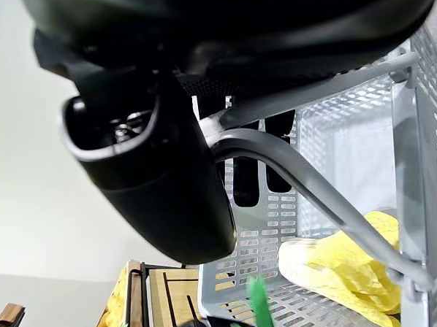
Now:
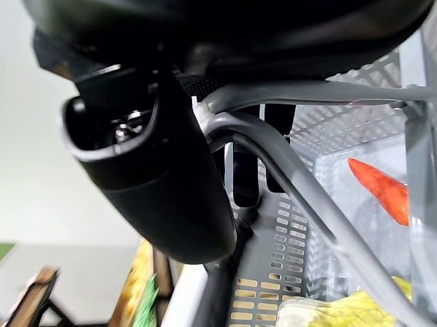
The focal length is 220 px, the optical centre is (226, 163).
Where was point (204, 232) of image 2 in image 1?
on the gripper
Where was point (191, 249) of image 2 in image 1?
on the gripper
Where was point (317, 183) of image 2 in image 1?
moved
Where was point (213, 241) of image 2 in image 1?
on the gripper
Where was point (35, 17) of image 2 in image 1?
on the gripper
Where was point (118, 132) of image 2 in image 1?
on the gripper
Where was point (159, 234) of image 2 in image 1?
on the gripper
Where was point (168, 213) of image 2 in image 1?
on the gripper
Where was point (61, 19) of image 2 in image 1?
on the gripper
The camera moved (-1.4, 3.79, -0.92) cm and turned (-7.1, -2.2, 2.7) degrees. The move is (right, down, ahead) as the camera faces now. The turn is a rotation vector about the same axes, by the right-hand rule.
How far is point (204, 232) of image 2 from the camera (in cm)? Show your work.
Match in image 1: it moves with the camera, so can't triangulate
Depth by eye ≈ 6.9 cm
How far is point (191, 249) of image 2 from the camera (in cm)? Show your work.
Match in image 1: it moves with the camera, so can't triangulate
Depth by eye ≈ 7.1 cm
